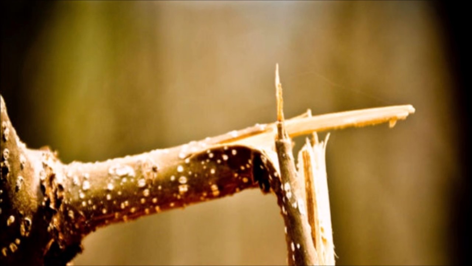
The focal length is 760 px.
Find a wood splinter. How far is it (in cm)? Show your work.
Position in the image: (292, 195)
Endpoints: (277, 65), (302, 264)
Apparent size = √((302 - 277)² + (264 - 65)²) = 201 px
True size ≈ 5.0 cm
Depth = focal length · true size / apparent size = 760 · 5.0 / 201 = 18.9 cm
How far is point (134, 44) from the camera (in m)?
0.255
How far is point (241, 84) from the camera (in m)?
0.246
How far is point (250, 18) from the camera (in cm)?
24.4
